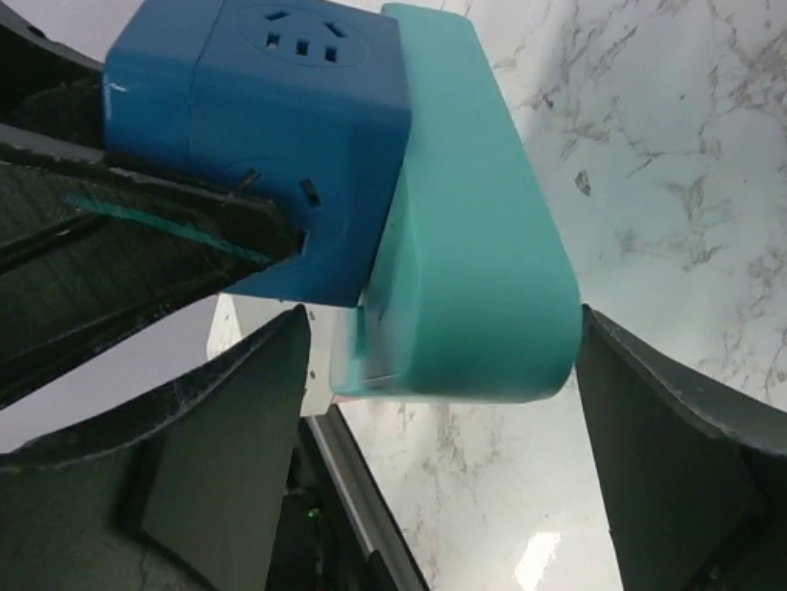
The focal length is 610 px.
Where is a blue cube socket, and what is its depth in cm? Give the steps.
Location: (240, 81)
Endpoints: (105, 101), (395, 176)
Size in the image = sqrt((395 - 105)**2 + (176 - 101)**2) = 300 px
Real size ~ 5.7 cm
Distance = focal length * real size / size in the image = 610 * 5.7 / 300 = 11.6 cm
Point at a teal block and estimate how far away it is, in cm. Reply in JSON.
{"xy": [470, 313], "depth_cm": 10.9}
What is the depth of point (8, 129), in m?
0.112
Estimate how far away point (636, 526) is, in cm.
10.1
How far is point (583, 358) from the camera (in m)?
0.137
